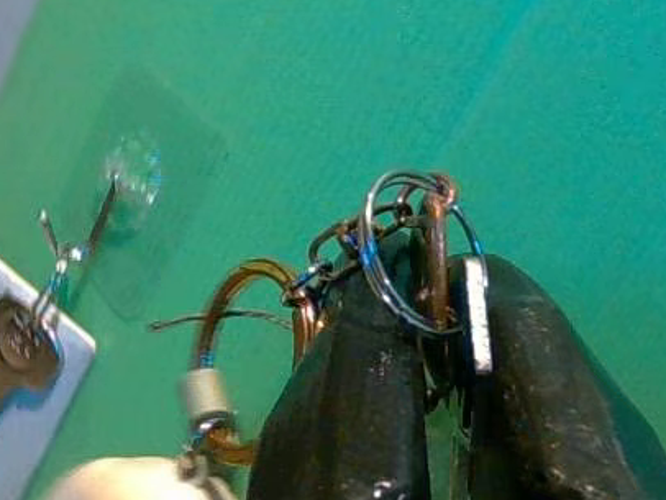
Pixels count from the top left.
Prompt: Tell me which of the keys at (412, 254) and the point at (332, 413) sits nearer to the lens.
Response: point at (332, 413)

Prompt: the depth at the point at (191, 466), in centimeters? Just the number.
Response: 11.7

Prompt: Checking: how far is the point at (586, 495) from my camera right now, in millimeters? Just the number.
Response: 59

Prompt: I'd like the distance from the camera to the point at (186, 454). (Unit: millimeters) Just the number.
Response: 116

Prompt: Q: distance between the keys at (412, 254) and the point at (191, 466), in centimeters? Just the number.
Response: 5.6

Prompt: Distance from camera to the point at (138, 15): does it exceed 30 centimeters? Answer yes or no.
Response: no

